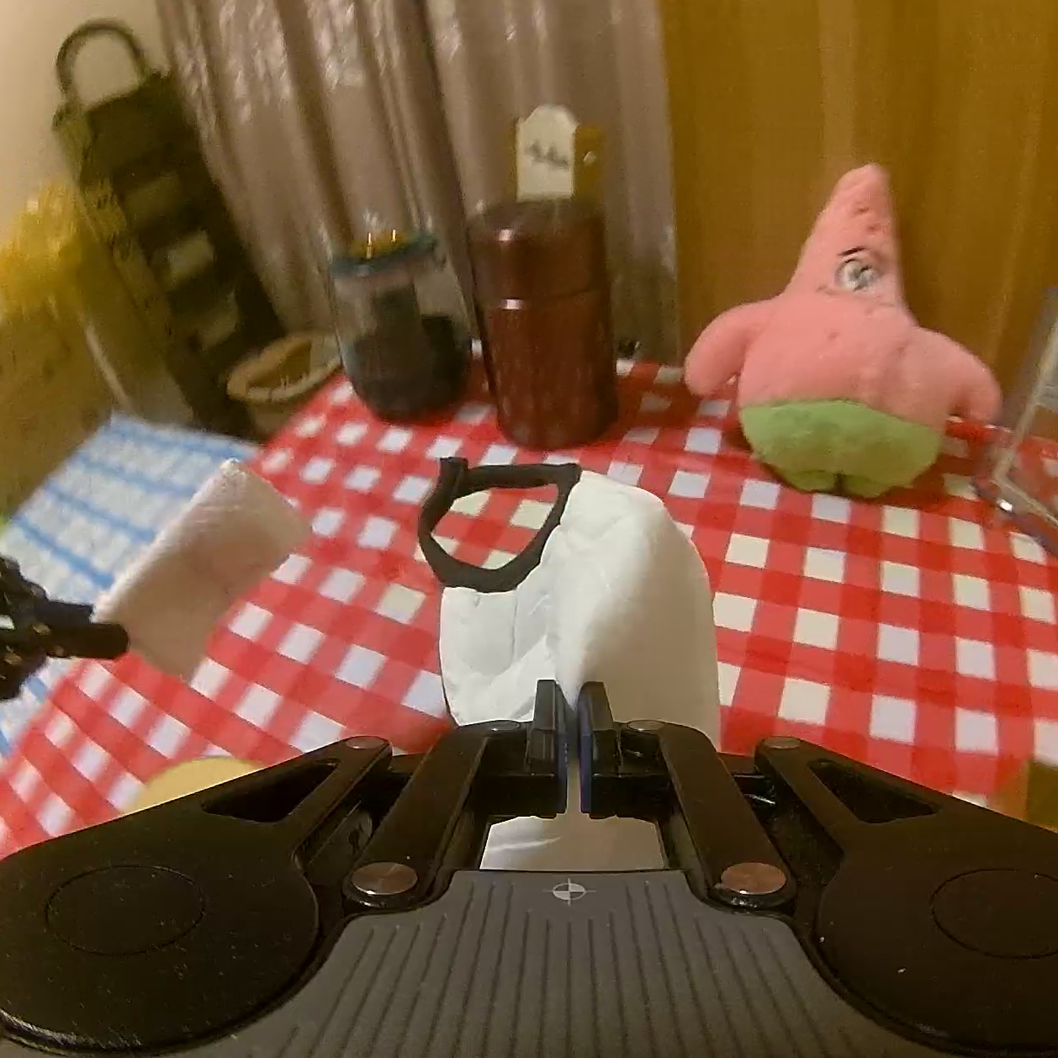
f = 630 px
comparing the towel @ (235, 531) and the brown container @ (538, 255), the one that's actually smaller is the towel.
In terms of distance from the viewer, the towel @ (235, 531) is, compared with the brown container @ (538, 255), closer.
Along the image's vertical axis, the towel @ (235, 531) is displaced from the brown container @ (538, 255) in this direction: down.
